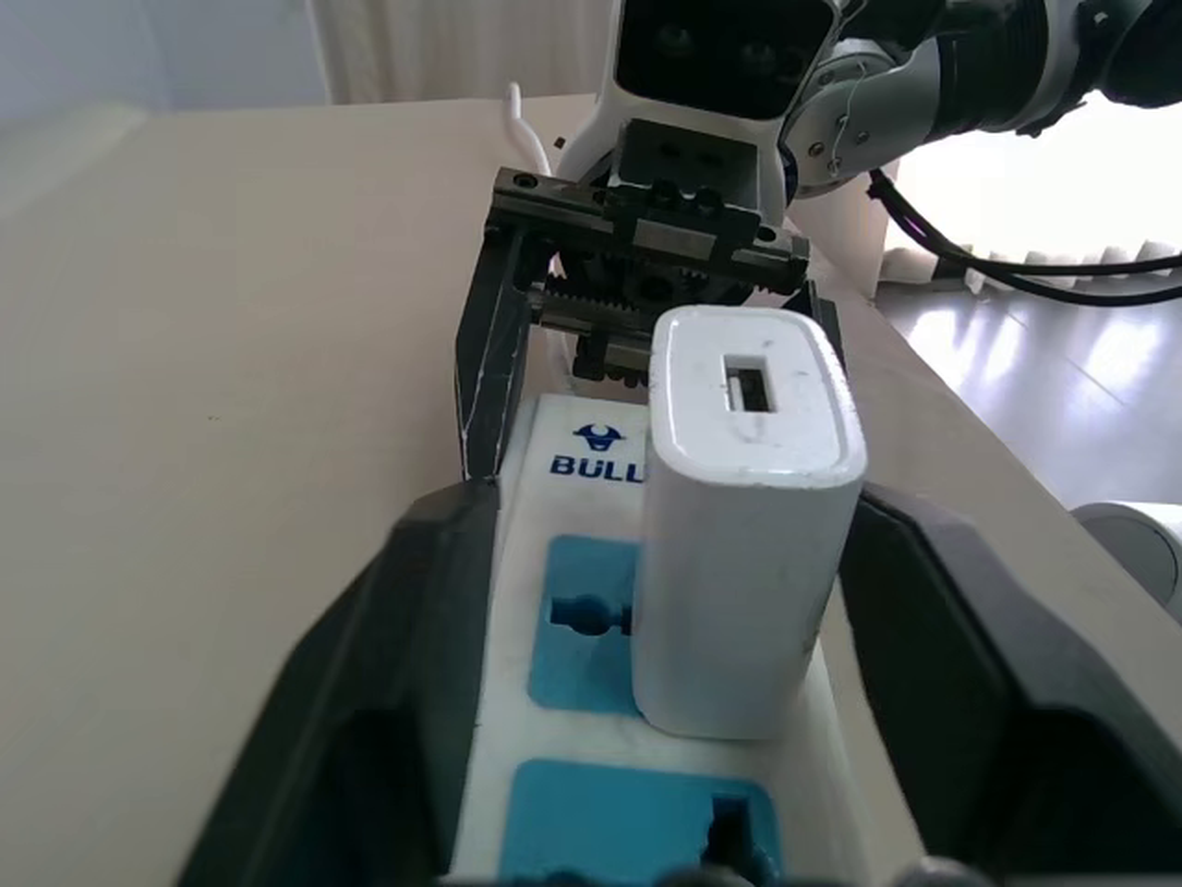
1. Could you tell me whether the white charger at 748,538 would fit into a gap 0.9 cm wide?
nope
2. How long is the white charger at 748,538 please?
6.0 cm
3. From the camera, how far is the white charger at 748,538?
7.9 cm
